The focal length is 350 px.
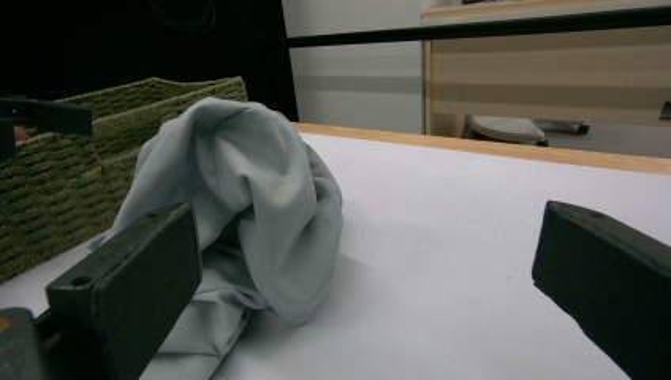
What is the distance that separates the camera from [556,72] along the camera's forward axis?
1243mm

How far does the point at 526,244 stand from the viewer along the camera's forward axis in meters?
0.288

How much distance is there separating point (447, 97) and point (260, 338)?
1.480 m

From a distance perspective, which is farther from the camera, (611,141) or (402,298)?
(611,141)

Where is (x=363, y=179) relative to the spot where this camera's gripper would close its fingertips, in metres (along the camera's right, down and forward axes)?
(0.026, -0.019, 0.320)

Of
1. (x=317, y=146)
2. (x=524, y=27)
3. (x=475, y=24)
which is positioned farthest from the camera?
(x=475, y=24)

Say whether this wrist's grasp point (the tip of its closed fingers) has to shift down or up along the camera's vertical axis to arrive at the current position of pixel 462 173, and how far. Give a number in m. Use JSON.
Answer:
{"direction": "up", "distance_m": 0.026}

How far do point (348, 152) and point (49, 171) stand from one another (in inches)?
14.01

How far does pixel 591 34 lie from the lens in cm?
113.8

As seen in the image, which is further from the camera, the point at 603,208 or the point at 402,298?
the point at 603,208

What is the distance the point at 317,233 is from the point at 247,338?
88mm

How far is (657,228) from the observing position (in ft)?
0.927

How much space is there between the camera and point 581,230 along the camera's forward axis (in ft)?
0.248

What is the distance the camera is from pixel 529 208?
33.2 centimetres

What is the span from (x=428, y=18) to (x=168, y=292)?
1.547 meters

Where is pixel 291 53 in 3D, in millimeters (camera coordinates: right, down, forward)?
(-226, -718, 1803)

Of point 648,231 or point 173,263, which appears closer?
point 173,263

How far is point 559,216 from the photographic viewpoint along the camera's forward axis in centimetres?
8.1

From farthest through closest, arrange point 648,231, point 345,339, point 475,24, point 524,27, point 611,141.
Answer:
point 611,141 > point 475,24 > point 524,27 > point 648,231 > point 345,339

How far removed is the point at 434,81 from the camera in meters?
1.511

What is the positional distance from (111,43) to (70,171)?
4.013 ft

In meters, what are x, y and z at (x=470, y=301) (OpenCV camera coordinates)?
(0.096, 0.079, 0.243)

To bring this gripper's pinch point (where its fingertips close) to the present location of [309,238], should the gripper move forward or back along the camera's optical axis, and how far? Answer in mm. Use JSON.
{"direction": "forward", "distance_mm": 135}

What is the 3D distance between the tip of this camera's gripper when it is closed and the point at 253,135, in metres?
0.140

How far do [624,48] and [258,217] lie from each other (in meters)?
1.410

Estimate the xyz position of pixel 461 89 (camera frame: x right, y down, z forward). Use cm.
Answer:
(53.9, -42.9, 146.5)

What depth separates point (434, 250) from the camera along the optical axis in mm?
297
